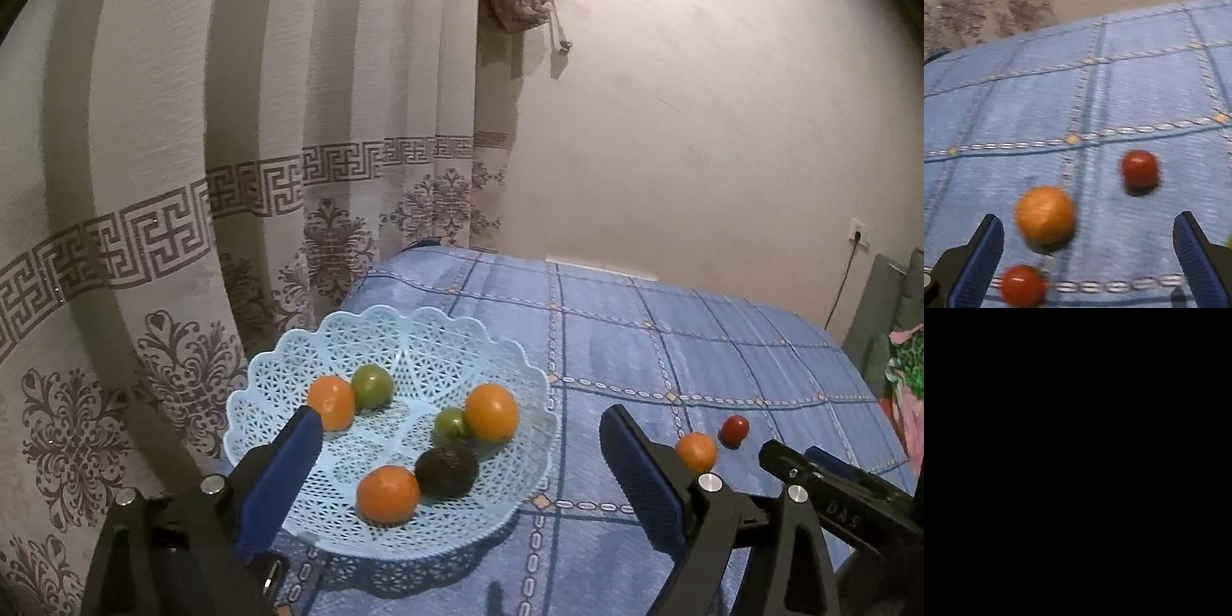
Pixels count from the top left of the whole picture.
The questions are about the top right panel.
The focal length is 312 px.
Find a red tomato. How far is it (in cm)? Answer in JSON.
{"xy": [1140, 168], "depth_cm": 20.1}
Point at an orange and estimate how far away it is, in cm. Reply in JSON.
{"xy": [1046, 214], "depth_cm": 18.4}
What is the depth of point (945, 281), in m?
0.072
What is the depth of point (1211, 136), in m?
0.229
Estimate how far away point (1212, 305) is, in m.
0.072
